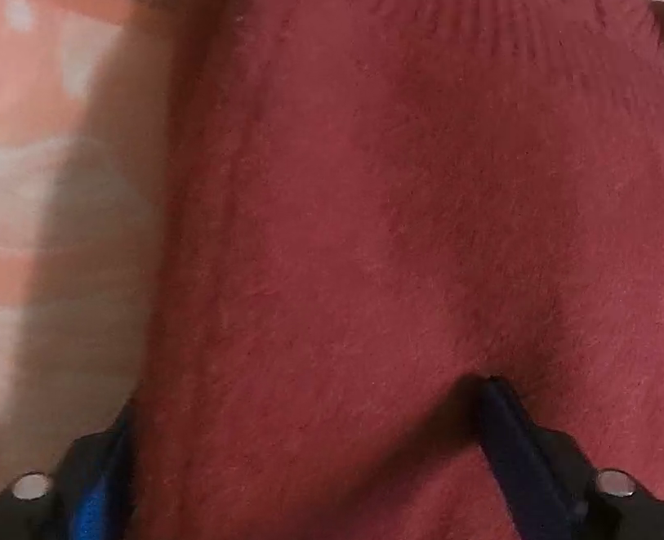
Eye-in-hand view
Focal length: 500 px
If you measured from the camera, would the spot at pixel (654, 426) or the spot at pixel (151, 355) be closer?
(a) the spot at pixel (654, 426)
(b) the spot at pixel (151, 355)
b
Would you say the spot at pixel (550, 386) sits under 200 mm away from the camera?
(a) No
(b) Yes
b
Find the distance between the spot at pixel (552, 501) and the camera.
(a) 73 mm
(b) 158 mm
a
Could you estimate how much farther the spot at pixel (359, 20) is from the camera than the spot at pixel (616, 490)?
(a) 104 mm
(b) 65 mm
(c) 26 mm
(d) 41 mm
b
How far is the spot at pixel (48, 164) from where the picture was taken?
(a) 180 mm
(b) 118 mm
b
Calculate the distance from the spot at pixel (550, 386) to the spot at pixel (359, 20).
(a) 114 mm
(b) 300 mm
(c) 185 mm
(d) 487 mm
a
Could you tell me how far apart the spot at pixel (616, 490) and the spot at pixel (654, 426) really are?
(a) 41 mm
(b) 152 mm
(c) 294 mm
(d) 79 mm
d
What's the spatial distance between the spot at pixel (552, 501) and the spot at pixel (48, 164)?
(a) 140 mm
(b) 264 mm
a
